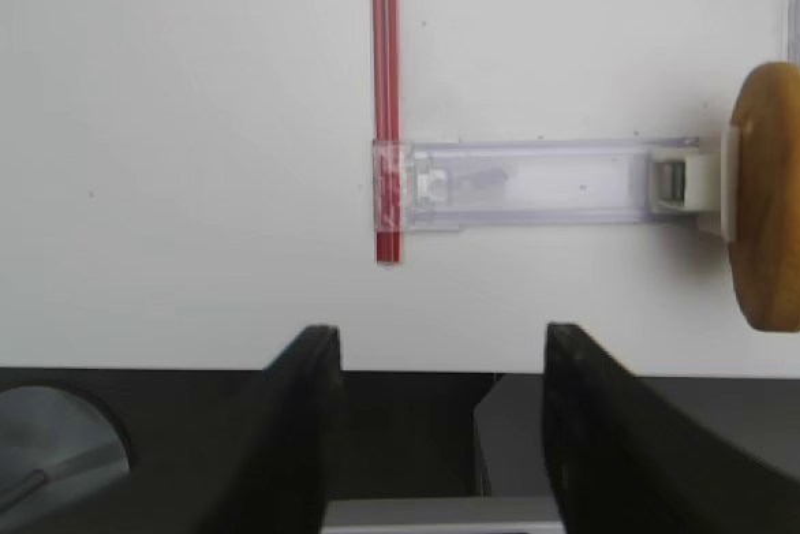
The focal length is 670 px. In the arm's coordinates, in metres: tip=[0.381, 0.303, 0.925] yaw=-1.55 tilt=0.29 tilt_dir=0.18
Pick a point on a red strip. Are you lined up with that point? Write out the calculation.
Red strip: pixel (387, 52)
Where the gripper would land: (456, 252)
Error right in the image ≈ -0.028 m
Error up in the image ≈ 0.084 m
Image right, in the arm's axes = (cos(yaw), sin(yaw)) = (cos(-1.55), sin(-1.55)) = (0.021, -1.000)
Image up, in the arm's axes = (-sin(yaw), cos(yaw)) = (1.000, 0.021)
Move = error right · image right + error up · image up = -0.028 · (0.021, -1.000) + 0.084 · (1.000, 0.021) = (0.083, 0.030) m
Target = tip + move = (0.381, 0.303) + (0.083, 0.030) = (0.464, 0.333) m
Length of the move = √(0.083² + 0.030²) = 0.088 m
Lined up (within 0.02 m)? 0.088 ≥ 0.02, so no
